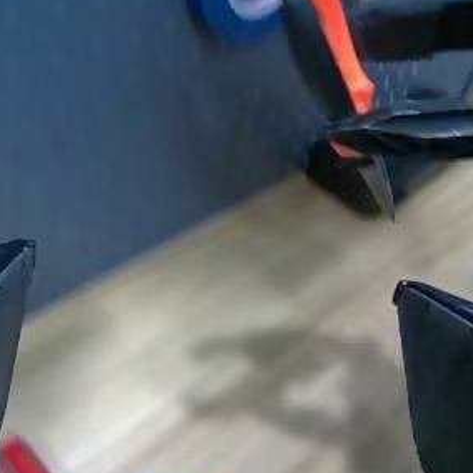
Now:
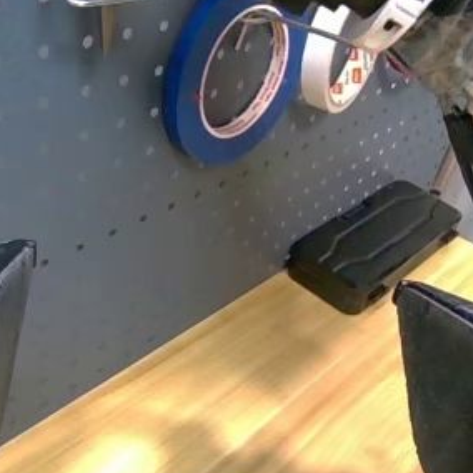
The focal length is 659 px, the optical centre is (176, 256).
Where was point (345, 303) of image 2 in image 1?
[363, 210]
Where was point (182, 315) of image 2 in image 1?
[194, 211]
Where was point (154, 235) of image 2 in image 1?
[169, 120]
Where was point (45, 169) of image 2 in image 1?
[57, 31]
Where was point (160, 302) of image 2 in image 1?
[173, 194]
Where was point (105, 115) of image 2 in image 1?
out of view
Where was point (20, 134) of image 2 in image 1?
out of view
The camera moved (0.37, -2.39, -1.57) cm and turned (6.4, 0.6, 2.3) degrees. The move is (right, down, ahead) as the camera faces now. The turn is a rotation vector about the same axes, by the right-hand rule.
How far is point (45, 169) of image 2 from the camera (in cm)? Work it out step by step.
Same point in image 1: (57, 31)
Lens distortion: small
Corrected for the turn = (57, 31) rotated by (-6.4, -0.6, -2.3) degrees = (46, 115)
Parallax in y = 115 − 169 = -54 px
Pixels from centre = 115 − 256 = -141 px
Depth = (focal length × move down − pixels from centre × move ahead) ÷ parallax = (659 × (-2.39) − (-141) × (-1.57)) ÷ (-54) = (-1575.01 − 221.37) ÷ (-54) = -1796.38 ÷ (-54) = 33.3 cm
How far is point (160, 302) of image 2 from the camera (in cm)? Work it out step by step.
Same point in image 1: (173, 194)
Lens distortion: small
Corrected for the turn = (173, 194) rotated by (-6.4, -0.6, -2.3) degrees = (165, 268)
Parallax in y = 268 − 302 = -34 px
Pixels from centre = 268 − 256 = 12 px
Depth = (focal length × move down − pixels from centre × move ahead) ÷ parallax = (659 × (-2.39) − 12 × (-1.57)) ÷ (-34) = (-1575.01 − (-18.84)) ÷ (-34) = -1556.17 ÷ (-34) = 45.8 cm
